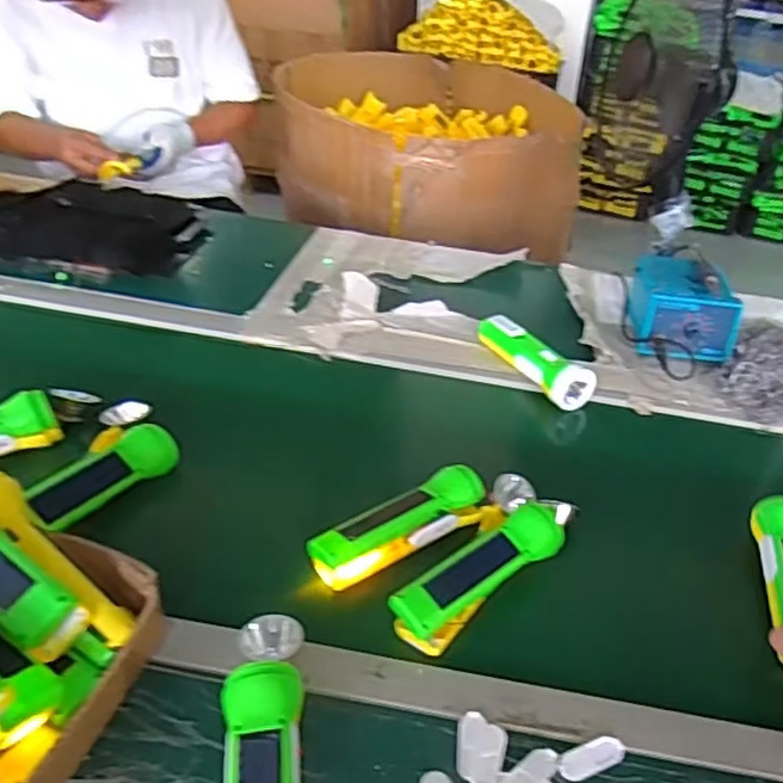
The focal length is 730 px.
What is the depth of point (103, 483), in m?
0.651
